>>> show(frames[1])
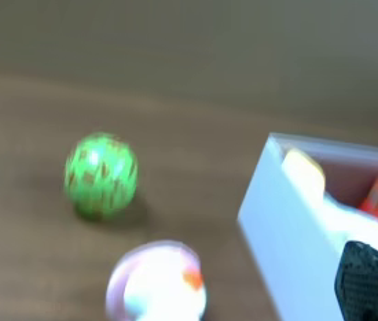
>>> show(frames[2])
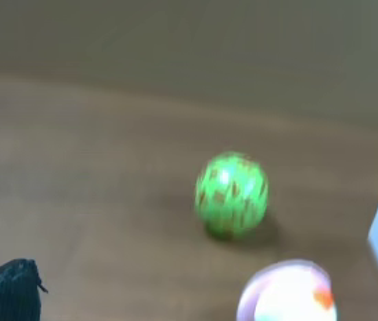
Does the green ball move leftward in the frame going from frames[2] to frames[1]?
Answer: Yes.
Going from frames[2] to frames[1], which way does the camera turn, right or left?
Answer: Right.
